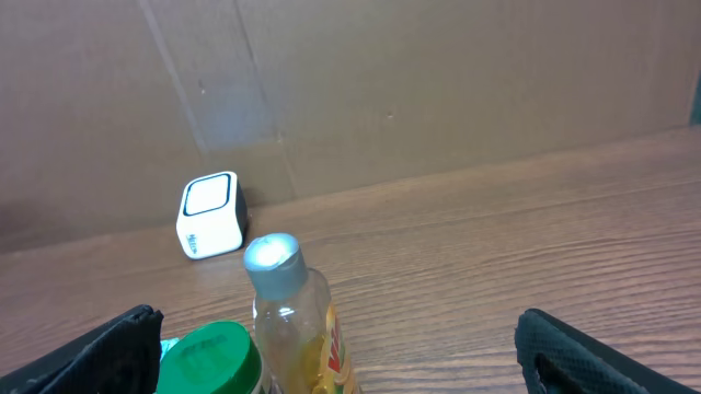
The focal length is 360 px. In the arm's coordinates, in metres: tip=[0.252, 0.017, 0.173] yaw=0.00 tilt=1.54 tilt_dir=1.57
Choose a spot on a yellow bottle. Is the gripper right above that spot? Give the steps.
Yellow bottle: pixel (298, 324)
Spot straight below the gripper: below the picture
Error right in the picture ≈ -0.042 m
Error up in the picture ≈ 0.073 m
Picture right, in the arm's axes = (cos(yaw), sin(yaw)) = (cos(0.00), sin(0.00)) = (1.000, 0.000)
Picture up, in the arm's axes = (-sin(yaw), cos(yaw)) = (0.000, 1.000)
Move = error right × picture right + error up × picture up = -0.042 × (1.000, 0.000) + 0.073 × (0.000, 1.000) = (-0.042, 0.073) m
Target = tip + move = (0.252, 0.017) + (-0.042, 0.073) = (0.210, 0.090) m
Length of the move = √((-0.042)² + 0.073²) = 0.084 m
Lined up (within 0.02 m)? 0.084 ≥ 0.02, so no
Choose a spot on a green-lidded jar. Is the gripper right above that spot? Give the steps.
Green-lidded jar: pixel (213, 362)
Spot straight below the gripper: below the picture
Error right in the picture ≈ -0.116 m
Error up in the picture ≈ 0.092 m
Picture right, in the arm's axes = (cos(yaw), sin(yaw)) = (cos(0.00), sin(0.00)) = (1.000, 0.000)
Picture up, in the arm's axes = (-sin(yaw), cos(yaw)) = (0.000, 1.000)
Move = error right × picture right + error up × picture up = -0.116 × (1.000, 0.000) + 0.092 × (0.000, 1.000) = (-0.116, 0.092) m
Target = tip + move = (0.252, 0.017) + (-0.116, 0.092) = (0.136, 0.109) m
Length of the move = √((-0.116)² + 0.092²) = 0.148 m
Lined up (within 0.02 m)? 0.148 ≥ 0.02, so no
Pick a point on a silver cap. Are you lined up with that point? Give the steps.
Silver cap: pixel (274, 258)
Spot straight below the gripper: below the picture
Error right in the picture ≈ -0.045 m
Error up in the picture ≈ 0.081 m
Picture right, in the arm's axes = (cos(yaw), sin(yaw)) = (cos(0.00), sin(0.00)) = (1.000, 0.000)
Picture up, in the arm's axes = (-sin(yaw), cos(yaw)) = (0.000, 1.000)
Move = error right × picture right + error up × picture up = -0.045 × (1.000, 0.000) + 0.081 × (0.000, 1.000) = (-0.045, 0.081) m
Target = tip + move = (0.252, 0.017) + (-0.045, 0.081) = (0.207, 0.098) m
Length of the move = √((-0.045)² + 0.081²) = 0.093 m
Lined up (within 0.02 m)? 0.093 ≥ 0.02, so no
